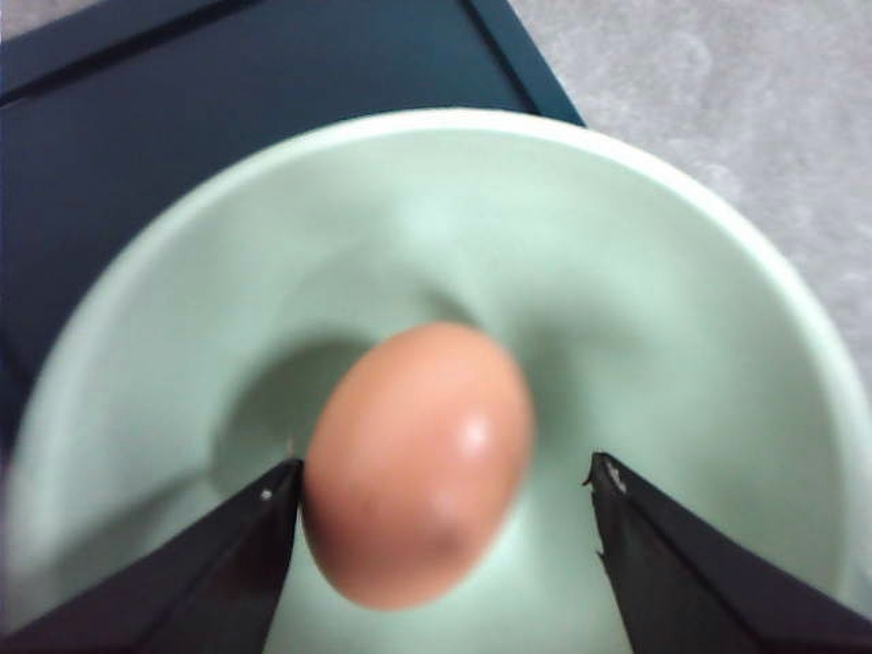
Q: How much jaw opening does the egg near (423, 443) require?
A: Around 0.038 m, I'd say.
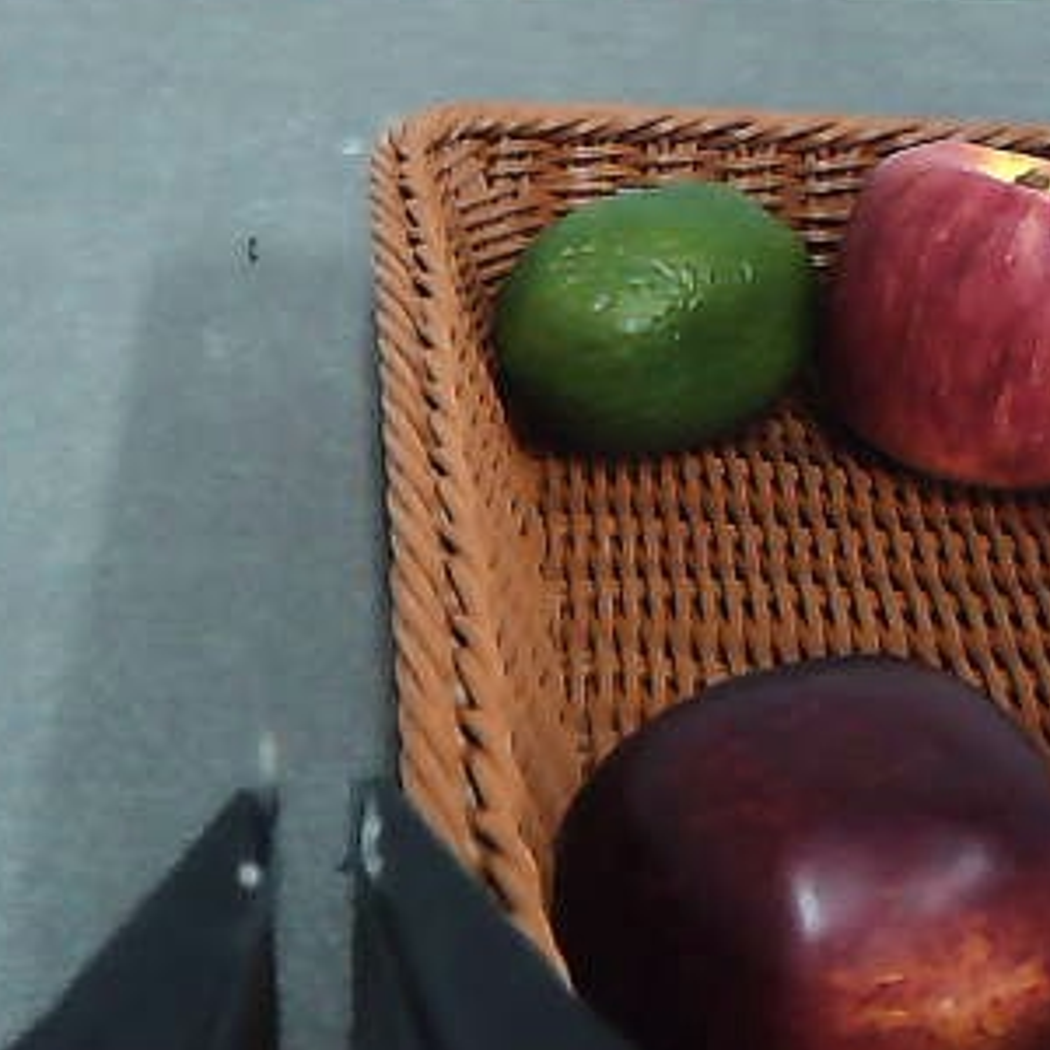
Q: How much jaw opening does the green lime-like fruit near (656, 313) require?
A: Around 0.071 m, I'd say.
